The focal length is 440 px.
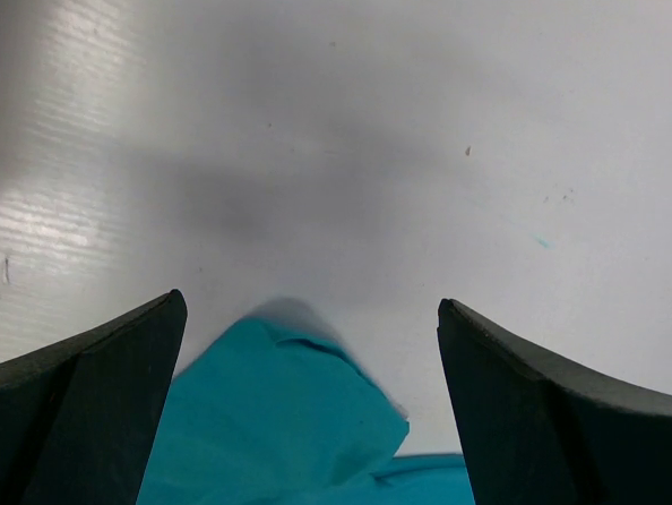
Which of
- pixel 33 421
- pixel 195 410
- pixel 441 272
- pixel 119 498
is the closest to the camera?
pixel 33 421

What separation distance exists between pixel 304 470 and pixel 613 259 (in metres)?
0.258

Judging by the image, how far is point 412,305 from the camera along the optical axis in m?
0.270

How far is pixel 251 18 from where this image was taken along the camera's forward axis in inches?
7.20

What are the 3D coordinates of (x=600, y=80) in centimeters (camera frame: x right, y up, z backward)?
(15.0, 9.7, -25.2)

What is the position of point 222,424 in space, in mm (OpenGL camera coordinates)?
(-66, -99, -254)

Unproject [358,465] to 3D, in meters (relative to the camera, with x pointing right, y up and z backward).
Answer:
(0.015, -0.144, -0.298)

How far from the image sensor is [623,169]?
0.933ft

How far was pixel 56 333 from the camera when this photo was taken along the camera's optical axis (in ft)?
0.675

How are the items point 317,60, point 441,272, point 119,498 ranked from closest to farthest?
1. point 119,498
2. point 317,60
3. point 441,272

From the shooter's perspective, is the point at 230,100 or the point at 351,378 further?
the point at 351,378

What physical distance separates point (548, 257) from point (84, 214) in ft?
0.888

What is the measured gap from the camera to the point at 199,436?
25.2 centimetres

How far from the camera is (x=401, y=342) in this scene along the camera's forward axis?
0.279 m

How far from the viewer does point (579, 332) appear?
1.097ft

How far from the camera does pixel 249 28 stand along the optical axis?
18.4 cm

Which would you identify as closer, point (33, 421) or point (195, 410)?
point (33, 421)

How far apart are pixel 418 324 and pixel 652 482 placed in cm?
22.3

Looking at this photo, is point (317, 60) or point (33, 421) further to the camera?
point (317, 60)

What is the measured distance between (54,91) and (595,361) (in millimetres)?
399

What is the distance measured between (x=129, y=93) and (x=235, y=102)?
43 millimetres

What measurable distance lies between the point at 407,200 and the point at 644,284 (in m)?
0.225

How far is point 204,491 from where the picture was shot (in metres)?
0.269
